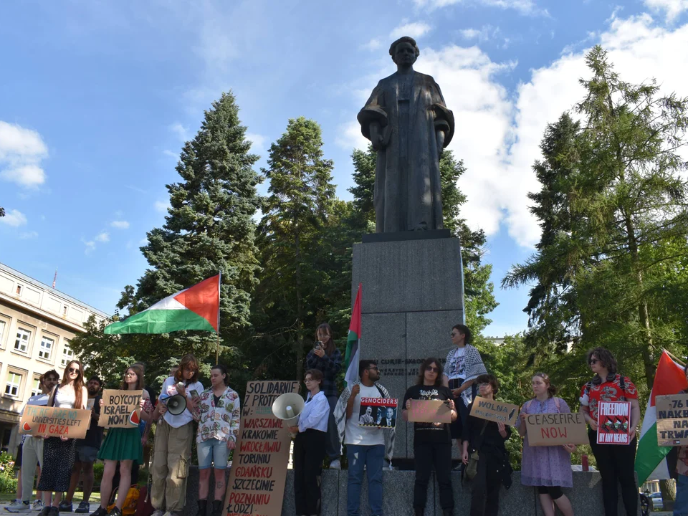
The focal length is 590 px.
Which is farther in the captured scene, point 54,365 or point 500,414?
point 54,365

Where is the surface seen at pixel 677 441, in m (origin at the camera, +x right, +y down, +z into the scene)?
(3.40, 1.87, 5.93)

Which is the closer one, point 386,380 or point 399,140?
point 386,380

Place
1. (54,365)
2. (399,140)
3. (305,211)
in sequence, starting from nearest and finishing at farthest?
(399,140) < (305,211) < (54,365)

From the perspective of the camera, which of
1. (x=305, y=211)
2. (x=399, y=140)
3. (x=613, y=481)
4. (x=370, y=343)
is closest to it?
(x=613, y=481)

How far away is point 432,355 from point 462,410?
171cm

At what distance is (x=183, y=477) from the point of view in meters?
6.60

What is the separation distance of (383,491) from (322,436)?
2.89ft

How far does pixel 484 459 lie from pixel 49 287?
52.8 m

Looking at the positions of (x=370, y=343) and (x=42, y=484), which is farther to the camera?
(x=370, y=343)

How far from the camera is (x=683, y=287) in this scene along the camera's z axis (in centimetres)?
1632

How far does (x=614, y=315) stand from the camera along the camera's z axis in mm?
17430

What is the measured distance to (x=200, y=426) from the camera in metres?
6.76

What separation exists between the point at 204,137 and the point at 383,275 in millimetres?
22231

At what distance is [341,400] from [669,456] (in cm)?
376

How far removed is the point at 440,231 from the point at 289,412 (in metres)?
3.96

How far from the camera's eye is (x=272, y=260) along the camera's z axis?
30787mm

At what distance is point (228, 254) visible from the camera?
27100 mm

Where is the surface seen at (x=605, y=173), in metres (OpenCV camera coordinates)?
(8.35, -2.69, 18.66)

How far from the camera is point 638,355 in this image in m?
16.3

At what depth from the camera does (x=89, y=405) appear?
7.92 m

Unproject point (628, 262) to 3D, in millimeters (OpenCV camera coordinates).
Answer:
(8569, 139, 17544)

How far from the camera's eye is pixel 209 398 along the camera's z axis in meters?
6.87
